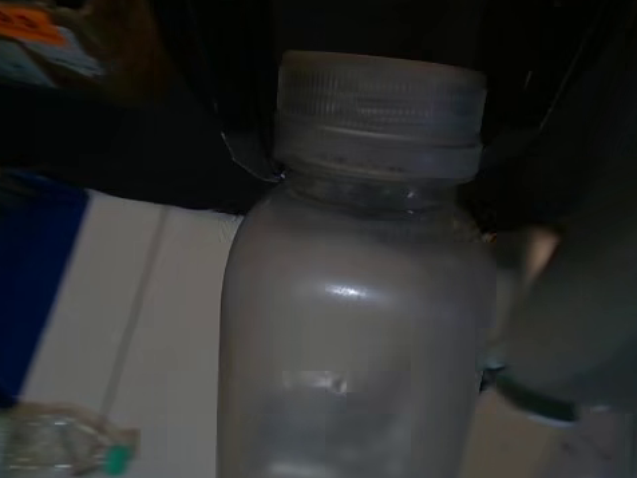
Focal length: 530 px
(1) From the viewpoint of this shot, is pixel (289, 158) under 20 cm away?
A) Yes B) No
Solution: A)
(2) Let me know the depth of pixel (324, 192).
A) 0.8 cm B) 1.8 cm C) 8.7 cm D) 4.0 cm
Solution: C)
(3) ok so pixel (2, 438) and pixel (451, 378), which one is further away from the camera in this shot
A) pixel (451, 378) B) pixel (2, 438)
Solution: B)
